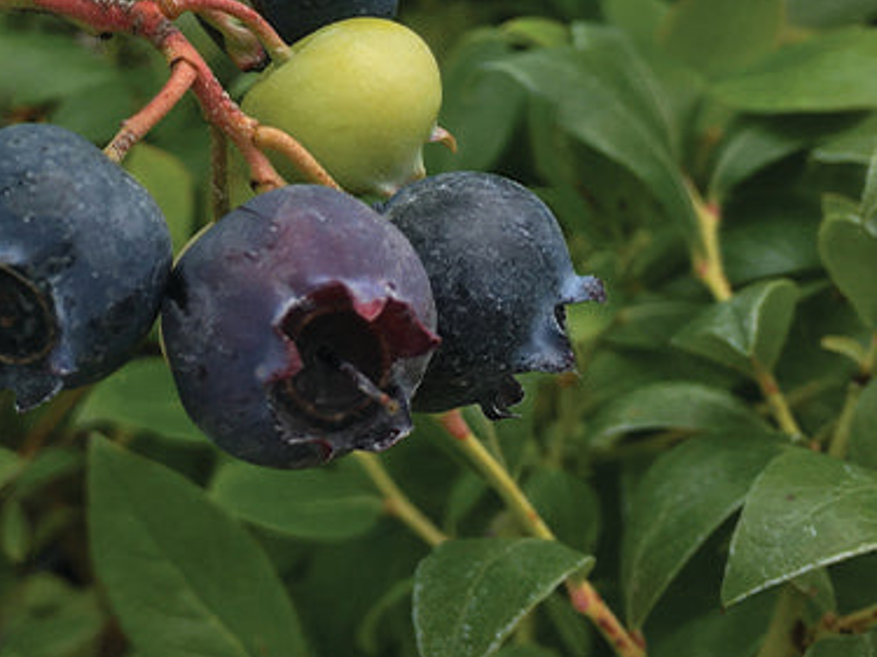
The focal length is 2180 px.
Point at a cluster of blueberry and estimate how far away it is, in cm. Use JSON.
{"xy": [274, 263], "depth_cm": 11.5}
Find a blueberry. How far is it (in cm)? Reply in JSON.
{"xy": [31, 263], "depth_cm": 11.4}
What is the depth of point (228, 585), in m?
0.181
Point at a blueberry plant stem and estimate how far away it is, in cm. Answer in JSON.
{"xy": [578, 588], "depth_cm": 15.6}
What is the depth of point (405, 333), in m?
0.115
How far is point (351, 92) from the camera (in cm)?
12.5
